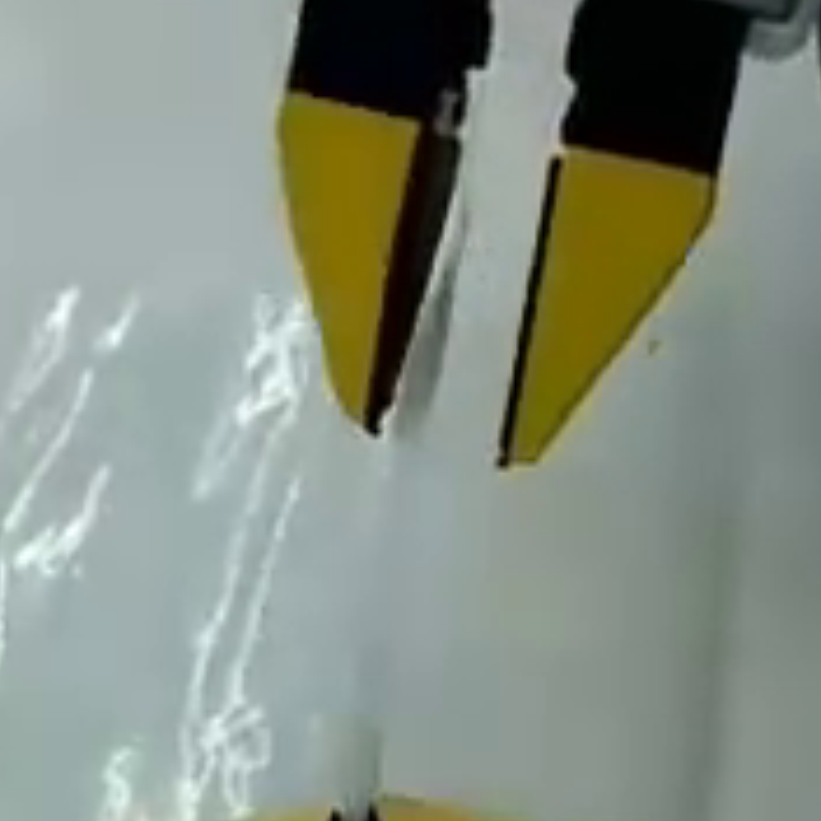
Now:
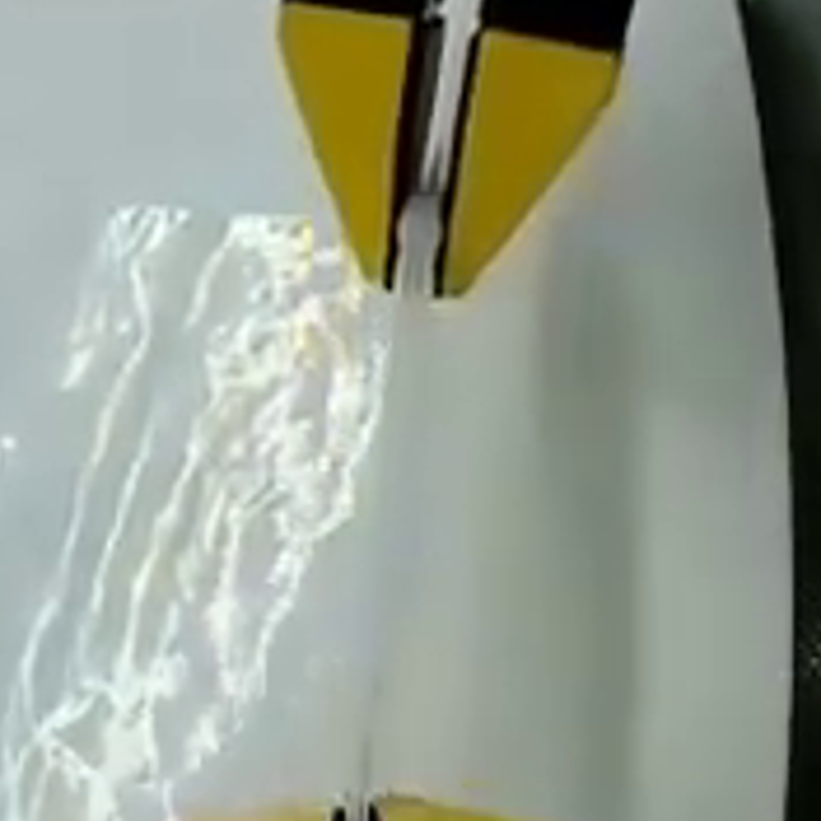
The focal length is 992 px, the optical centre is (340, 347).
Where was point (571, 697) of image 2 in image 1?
[672, 809]
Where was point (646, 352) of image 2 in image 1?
[755, 479]
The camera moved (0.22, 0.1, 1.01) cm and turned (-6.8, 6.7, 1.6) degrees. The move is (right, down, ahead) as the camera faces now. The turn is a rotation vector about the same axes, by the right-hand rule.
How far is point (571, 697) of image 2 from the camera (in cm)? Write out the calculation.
Same point in image 1: (672, 809)
Lens distortion: too large to triangulate
Estimated depth ≈ 17.1 cm
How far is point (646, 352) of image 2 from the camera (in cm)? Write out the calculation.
Same point in image 1: (755, 479)
Lens distortion: too large to triangulate
Estimated depth ≈ 20.8 cm
